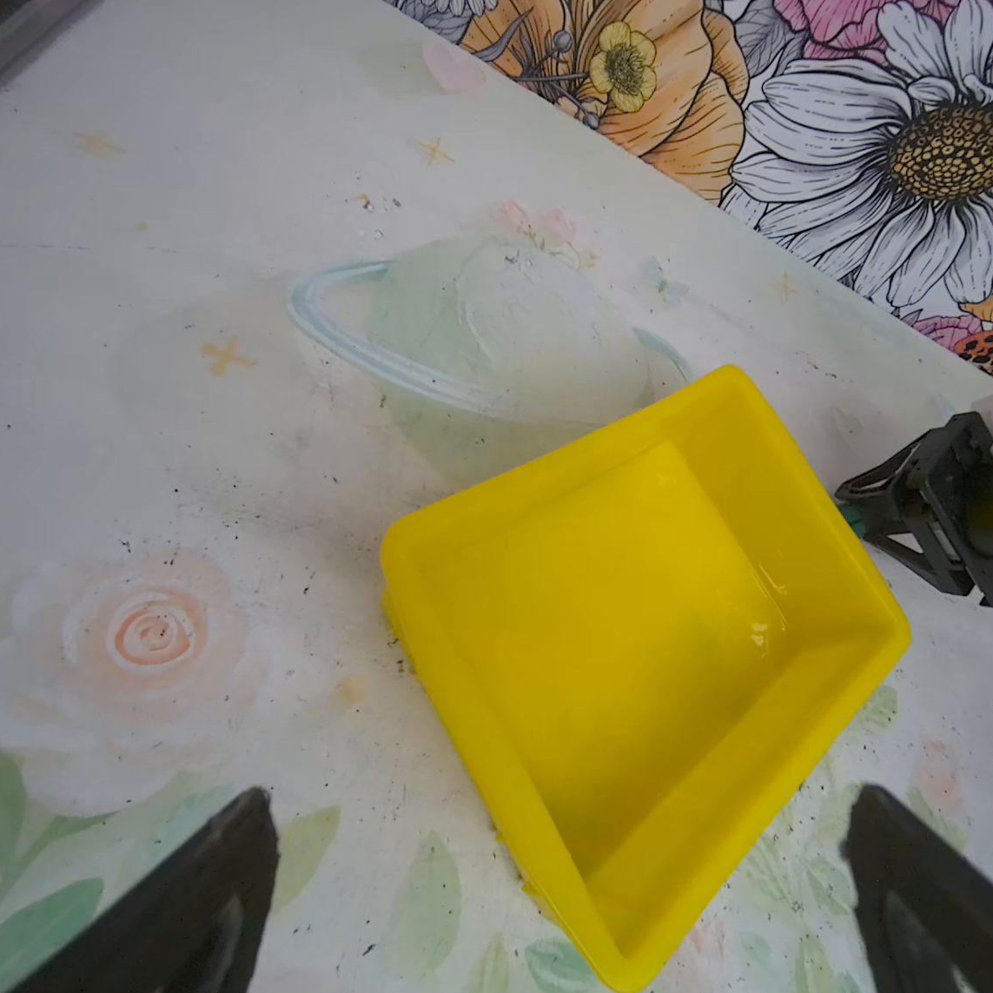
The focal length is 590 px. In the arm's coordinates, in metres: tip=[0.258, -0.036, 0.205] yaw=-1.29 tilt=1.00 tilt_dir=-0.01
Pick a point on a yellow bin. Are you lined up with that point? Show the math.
Yellow bin: pixel (566, 461)
Where the gripper would land, going straight down: (379, 824)
Gap right in the picture ≈ 0.052 m
Gap up in the picture ≈ 0.136 m
Picture right, in the arm's axes = (cos(yaw), sin(yaw)) = (cos(-1.29), sin(-1.29)) = (0.277, -0.961)
Picture up, in the arm's axes = (-sin(yaw), cos(yaw)) = (0.961, 0.277)
Move = gap right * picture right + gap up * picture up = 0.052 * (0.277, -0.961) + 0.136 * (0.961, 0.277) = (0.145, -0.012) m
Goal = tip + move = (0.258, -0.036) + (0.145, -0.012) = (0.403, -0.048) m
Length of the move = sqrt(0.145^2 + (-0.012)^2) = 0.145 m
Lined up (within 0.02 m)? 0.145 >= 0.02, so no
